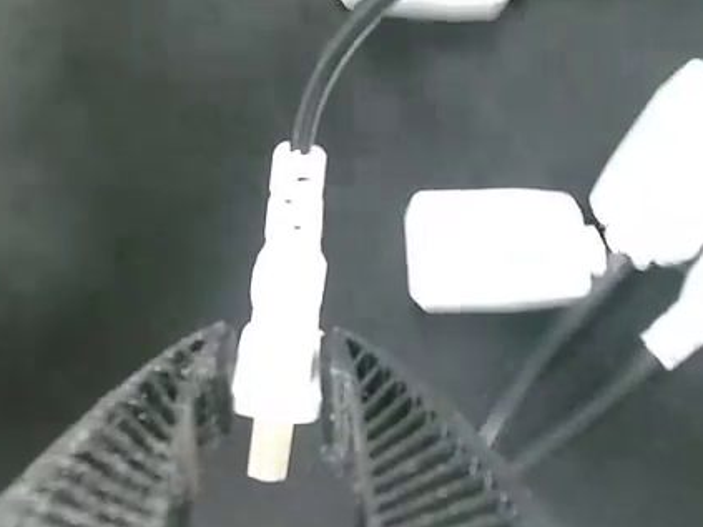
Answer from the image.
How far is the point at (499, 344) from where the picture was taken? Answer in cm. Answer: 23.1 cm
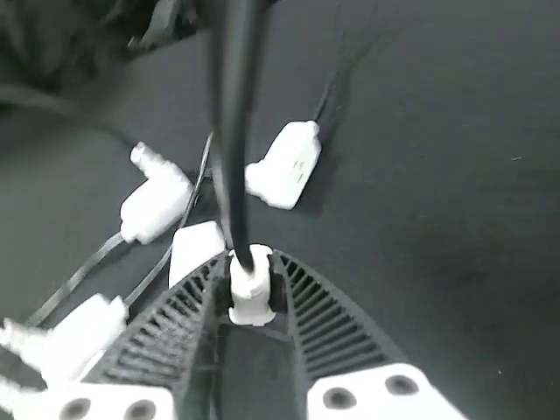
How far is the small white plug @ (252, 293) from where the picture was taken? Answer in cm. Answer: 11.8 cm
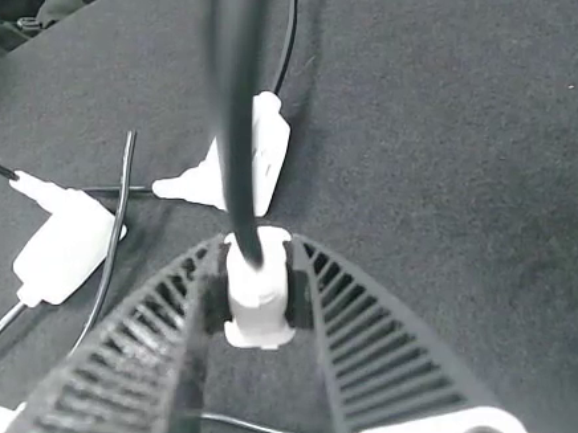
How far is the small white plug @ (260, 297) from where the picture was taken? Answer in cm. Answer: 12.0 cm
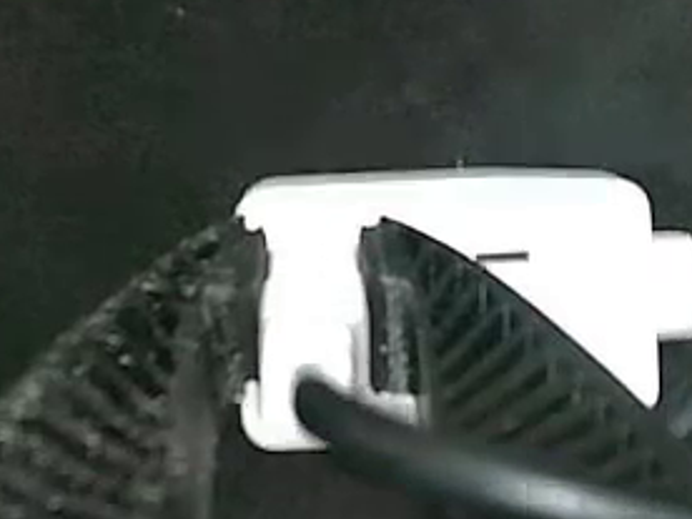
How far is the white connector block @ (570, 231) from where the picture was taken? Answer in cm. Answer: 12.4 cm
